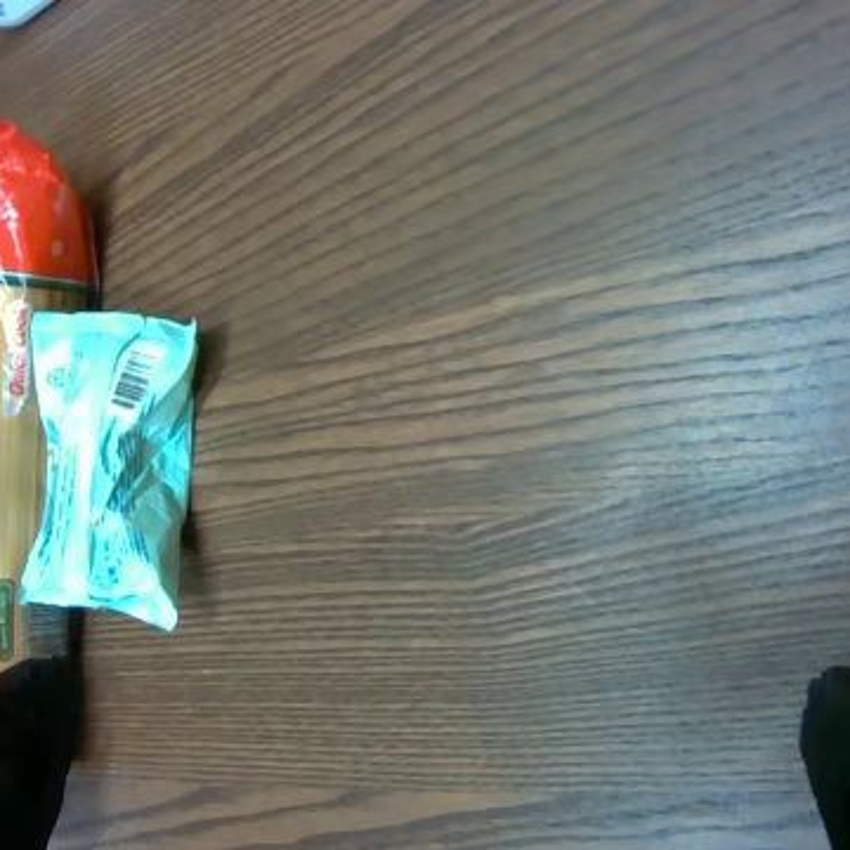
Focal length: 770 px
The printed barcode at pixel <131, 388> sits 24 centimeters from the gripper's fingertips.
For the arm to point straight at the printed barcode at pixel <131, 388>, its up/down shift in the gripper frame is 4 centimeters down.
